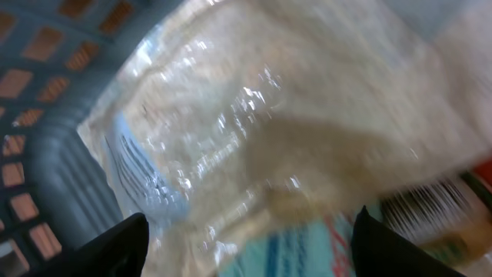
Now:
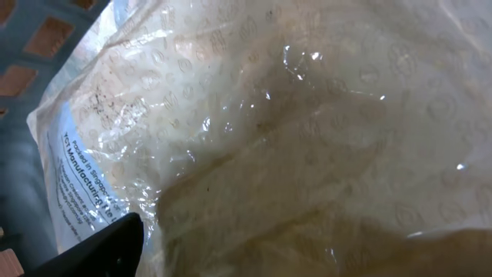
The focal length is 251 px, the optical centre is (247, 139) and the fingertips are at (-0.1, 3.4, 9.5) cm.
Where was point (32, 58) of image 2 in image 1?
[69, 72]
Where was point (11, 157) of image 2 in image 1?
[41, 150]
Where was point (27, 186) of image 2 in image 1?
[54, 174]
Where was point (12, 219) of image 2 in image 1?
[44, 200]
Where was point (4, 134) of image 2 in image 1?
[38, 131]
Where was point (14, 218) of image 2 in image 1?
[46, 199]
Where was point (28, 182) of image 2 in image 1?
[55, 171]
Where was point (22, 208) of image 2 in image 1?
[51, 192]
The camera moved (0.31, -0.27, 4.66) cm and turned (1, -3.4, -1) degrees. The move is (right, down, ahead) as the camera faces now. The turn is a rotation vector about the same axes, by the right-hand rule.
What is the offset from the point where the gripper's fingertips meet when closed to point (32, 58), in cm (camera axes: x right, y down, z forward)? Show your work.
Match in image 1: (69, 72)
Lens distortion: small
Without the rotation = (69, 72) rotated by (-1, 3.4, 1) degrees = (92, 76)
Shift in x = 92 - 32 = 60 px
Pixels from centre = 92 - 247 = -155 px
Depth = (focal length * move right - pixels from centre * move ahead) / shift = (251 * 0.31 - (-155) * 4.66) / 60 = (77.81 - (-722.3)) / 60 = 800.11 / 60 = 13.3 cm
Right of the camera ~ -11.6 cm
Down from the camera ~ -4.4 cm
Offset = (right, down, depth) - fingertips = (-11.6, -4.4, 13.3) - (-0.1, 3.4, 9.5) = (-11.5, -7.8, 3.8) cm
Would the fingertips close on that exact spot? no
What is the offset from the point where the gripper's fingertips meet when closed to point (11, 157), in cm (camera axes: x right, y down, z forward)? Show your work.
Match in image 1: (41, 150)
Lens distortion: small
Without the rotation = (41, 150) rotated by (-1, 3.4, 1) degrees = (64, 150)
Shift in x = 64 - 11 = 53 px
Pixels from centre = 64 - 247 = -183 px
Depth = (focal length * move right - pixels from centre * move ahead) / shift = (251 * 0.31 - (-183) * 4.66) / 53 = (77.81 - (-852.78)) / 53 = 930.59 / 53 = 17.6 cm
Right of the camera ~ -16.8 cm
Down from the camera ~ 1.3 cm
Offset = (right, down, depth) - fingertips = (-16.8, 1.3, 17.6) - (-0.1, 3.4, 9.5) = (-16.7, -2.1, 8.1) cm
Would the fingertips close on that exact spot? no
